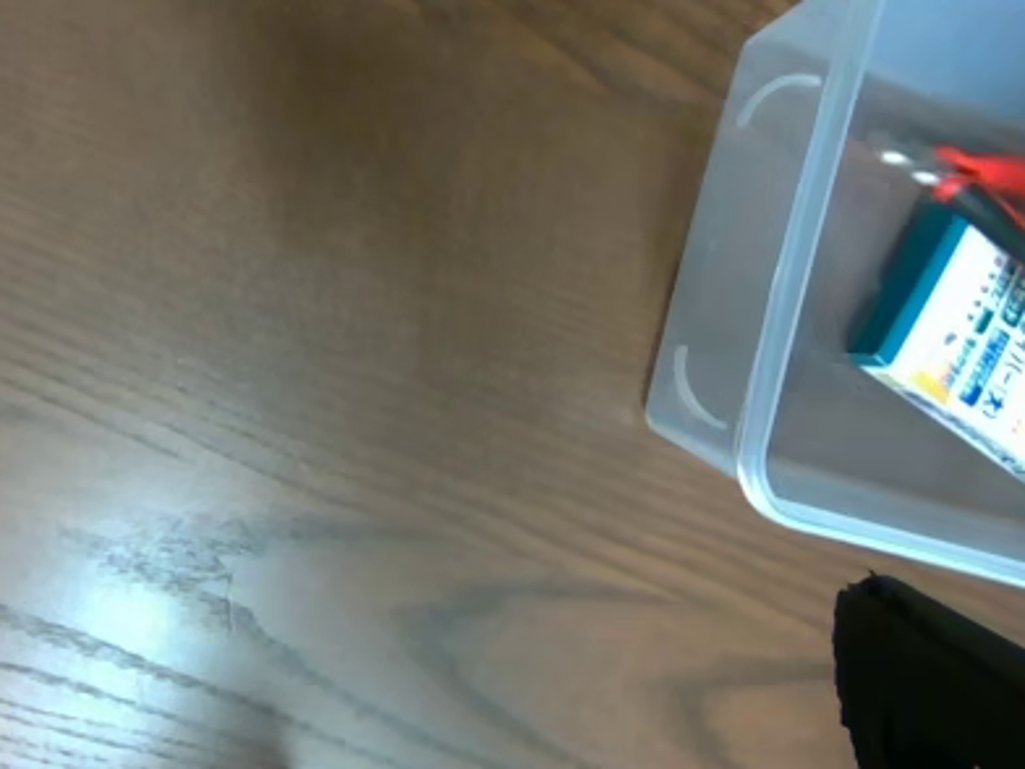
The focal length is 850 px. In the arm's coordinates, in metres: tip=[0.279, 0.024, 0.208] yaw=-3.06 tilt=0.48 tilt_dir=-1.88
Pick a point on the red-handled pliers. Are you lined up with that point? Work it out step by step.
Red-handled pliers: pixel (979, 179)
Going straight down, the gripper lands at: (317, 404)
Gap right in the image ≈ 0.271 m
Gap up in the image ≈ 0.091 m
Image right, in the arm's axes = (cos(yaw), sin(yaw)) = (cos(-3.06), sin(-3.06)) = (-0.997, -0.082)
Image up, in the arm's axes = (-sin(yaw), cos(yaw)) = (0.082, -0.997)
Move = gap right × image right + gap up × image up = 0.271 × (-0.997, -0.082) + 0.091 × (0.082, -0.997) = (-0.263, -0.113) m
Target = tip + move = (0.279, 0.024) + (-0.263, -0.113) = (0.016, -0.089) m
Length of the move = √((-0.263)² + (-0.113)²) = 0.286 m
Lined up (within 0.02 m)? 0.286 ≥ 0.02, so no
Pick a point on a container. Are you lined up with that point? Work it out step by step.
Container: pixel (984, 40)
Going straight down, the gripper lands at: (317, 404)
Gap right in the image ≈ 0.232 m
Gap up in the image ≈ 0.133 m
Image right, in the arm's axes = (cos(yaw), sin(yaw)) = (cos(-3.06), sin(-3.06)) = (-0.997, -0.082)
Image up, in the arm's axes = (-sin(yaw), cos(yaw)) = (0.082, -0.997)
Move = gap right × image right + gap up × image up = 0.232 × (-0.997, -0.082) + 0.133 × (0.082, -0.997) = (-0.220, -0.152) m
Target = tip + move = (0.279, 0.024) + (-0.220, -0.152) = (0.059, -0.128) m
Length of the move = √((-0.220)² + (-0.152)²) = 0.267 m
Lined up (within 0.02 m)? 0.267 ≥ 0.02, so no
